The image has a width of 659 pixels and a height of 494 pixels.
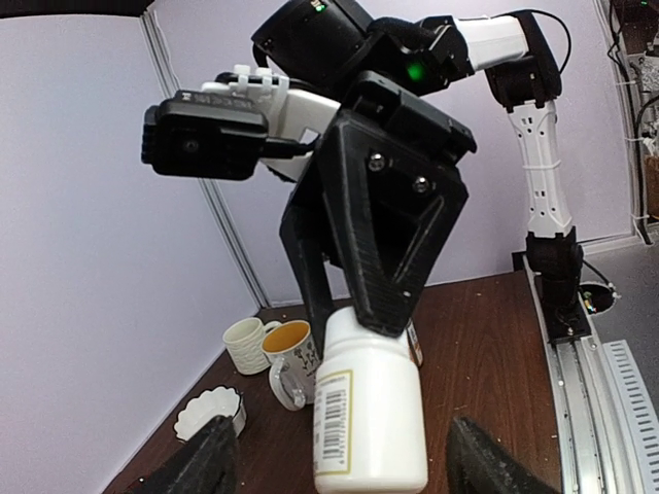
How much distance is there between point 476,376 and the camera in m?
0.46

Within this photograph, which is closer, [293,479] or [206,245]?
[293,479]

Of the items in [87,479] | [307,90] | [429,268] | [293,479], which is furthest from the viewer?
[87,479]

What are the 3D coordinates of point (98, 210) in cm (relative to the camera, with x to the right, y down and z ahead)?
(-51.3, -10.1, 61.3)

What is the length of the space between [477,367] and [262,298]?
0.70m

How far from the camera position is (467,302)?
646mm

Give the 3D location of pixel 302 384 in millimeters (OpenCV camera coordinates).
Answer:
(-57, 197, 514)

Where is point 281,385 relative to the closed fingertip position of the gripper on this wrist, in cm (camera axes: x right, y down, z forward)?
(-8.3, 13.0, 37.7)

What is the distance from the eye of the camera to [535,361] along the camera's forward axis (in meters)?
0.44

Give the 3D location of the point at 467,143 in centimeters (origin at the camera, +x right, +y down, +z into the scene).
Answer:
(6.0, -5.3, 14.8)

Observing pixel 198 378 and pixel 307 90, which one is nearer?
pixel 307 90

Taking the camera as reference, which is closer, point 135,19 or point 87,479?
point 87,479

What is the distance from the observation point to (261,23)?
673 millimetres

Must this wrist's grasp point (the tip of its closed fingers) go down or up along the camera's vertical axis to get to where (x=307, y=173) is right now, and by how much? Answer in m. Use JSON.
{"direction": "up", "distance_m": 0.091}

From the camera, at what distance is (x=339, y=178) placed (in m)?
0.12

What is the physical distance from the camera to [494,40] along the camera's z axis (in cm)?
29.0

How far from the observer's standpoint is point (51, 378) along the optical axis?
0.45 metres

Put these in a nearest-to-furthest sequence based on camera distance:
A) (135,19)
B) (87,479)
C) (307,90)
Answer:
1. (307,90)
2. (87,479)
3. (135,19)

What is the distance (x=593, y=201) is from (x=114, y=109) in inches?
43.82

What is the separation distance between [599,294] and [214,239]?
2.999ft

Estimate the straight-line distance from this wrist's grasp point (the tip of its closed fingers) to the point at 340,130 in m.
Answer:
0.11

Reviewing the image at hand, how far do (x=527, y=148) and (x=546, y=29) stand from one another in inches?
12.91

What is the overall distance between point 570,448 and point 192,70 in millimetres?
1096

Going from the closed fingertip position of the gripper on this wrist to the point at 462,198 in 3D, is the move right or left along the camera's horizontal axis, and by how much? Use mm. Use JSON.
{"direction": "right", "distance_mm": 51}

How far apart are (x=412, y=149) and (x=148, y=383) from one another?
73.2 cm

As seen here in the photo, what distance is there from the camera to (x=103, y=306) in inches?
23.14

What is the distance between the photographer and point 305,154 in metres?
0.17
